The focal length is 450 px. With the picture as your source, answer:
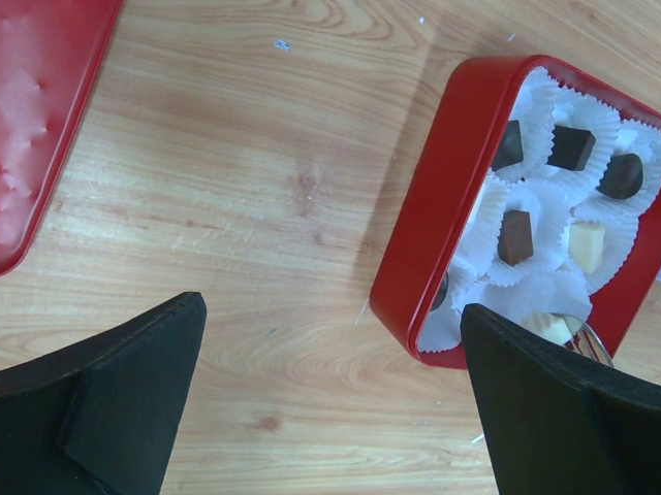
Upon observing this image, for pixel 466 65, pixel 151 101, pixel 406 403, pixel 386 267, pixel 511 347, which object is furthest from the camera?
pixel 406 403

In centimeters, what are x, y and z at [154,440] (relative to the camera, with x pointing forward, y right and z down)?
(11.0, -4.4, 4.8)

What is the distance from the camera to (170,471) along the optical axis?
302 mm

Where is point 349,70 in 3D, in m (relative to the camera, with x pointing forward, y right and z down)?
(0.249, 0.011, -0.099)

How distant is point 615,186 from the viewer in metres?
0.321

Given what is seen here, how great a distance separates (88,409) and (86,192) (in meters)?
0.175

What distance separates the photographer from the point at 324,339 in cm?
30.7

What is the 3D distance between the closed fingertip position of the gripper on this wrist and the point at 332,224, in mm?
134

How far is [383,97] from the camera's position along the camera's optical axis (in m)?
0.261

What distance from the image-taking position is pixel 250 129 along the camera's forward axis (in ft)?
0.795

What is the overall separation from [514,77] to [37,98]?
0.750ft

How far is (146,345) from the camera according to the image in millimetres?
105

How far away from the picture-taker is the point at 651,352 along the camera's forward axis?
0.448 meters

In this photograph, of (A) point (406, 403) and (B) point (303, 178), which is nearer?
(B) point (303, 178)

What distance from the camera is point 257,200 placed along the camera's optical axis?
25.7cm

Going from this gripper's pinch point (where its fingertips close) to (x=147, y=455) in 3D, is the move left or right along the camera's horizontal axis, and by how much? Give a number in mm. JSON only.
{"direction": "left", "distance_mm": 45}

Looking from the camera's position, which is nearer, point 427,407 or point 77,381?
point 77,381

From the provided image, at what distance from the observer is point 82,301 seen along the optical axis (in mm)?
243

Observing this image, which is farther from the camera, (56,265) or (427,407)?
(427,407)

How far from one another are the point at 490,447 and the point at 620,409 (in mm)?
60

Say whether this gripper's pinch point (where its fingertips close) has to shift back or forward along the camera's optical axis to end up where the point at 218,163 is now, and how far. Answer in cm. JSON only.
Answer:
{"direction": "forward", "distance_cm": 9.4}

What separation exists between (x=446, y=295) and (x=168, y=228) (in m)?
0.184

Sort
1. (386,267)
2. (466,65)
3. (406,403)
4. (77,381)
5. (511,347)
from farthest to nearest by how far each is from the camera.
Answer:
(406,403) > (386,267) > (466,65) > (511,347) > (77,381)

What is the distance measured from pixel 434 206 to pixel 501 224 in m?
0.071

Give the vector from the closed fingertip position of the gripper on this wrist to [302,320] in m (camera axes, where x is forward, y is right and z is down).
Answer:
(0.146, -0.019, 0.028)

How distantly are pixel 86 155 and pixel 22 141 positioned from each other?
0.089ft

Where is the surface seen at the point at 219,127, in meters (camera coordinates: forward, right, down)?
(0.237, -0.059, -0.064)
